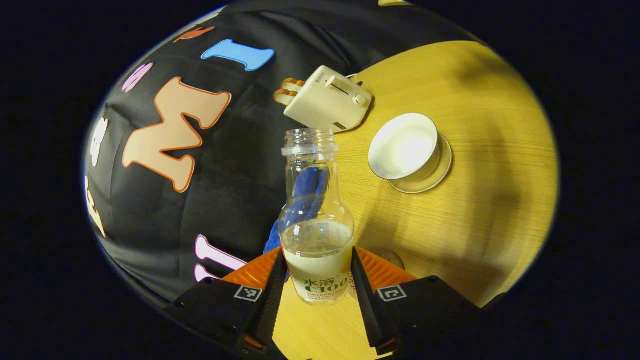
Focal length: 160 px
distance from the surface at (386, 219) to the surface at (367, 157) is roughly 13.6 cm
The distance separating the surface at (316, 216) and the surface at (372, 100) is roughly 38.1 cm.
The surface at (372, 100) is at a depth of 34.1 cm.
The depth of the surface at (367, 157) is 27.4 cm.
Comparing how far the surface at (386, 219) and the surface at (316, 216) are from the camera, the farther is the surface at (386, 219).
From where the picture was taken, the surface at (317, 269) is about 9.5 cm away.
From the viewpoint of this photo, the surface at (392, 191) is 19.9 cm away.
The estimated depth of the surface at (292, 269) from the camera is 10.6 cm.
